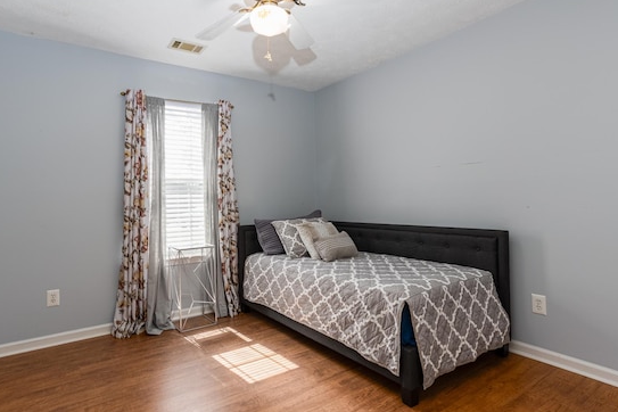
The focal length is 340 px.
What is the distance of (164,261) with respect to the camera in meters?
3.06

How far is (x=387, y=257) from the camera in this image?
296 cm

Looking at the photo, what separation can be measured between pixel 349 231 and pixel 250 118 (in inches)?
63.5

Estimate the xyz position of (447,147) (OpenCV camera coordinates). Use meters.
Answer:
(1.13, -0.48, 2.86)

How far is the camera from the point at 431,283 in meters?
2.06

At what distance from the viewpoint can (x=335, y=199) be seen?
13.0ft

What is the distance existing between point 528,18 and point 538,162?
0.97m

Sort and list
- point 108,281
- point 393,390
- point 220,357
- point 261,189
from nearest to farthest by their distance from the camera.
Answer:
point 393,390
point 220,357
point 108,281
point 261,189

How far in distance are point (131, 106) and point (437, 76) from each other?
262 cm

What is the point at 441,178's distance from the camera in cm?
291

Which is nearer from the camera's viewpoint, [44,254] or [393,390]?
[393,390]

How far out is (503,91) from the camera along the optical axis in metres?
2.51

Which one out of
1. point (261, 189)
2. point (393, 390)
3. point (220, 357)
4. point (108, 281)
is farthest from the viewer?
point (261, 189)

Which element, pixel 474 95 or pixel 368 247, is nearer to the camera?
pixel 474 95

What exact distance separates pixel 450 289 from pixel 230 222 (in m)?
2.16

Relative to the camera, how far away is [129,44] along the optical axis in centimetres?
275

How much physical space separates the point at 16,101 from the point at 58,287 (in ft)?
4.78

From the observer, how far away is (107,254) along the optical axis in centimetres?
286

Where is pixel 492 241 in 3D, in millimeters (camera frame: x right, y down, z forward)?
(1266, 251, 2419)

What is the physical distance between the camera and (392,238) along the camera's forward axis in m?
3.11

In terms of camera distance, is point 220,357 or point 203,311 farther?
point 203,311

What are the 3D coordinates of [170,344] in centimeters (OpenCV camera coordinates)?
(-112, 111, 267)

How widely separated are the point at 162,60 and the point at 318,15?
5.14 ft
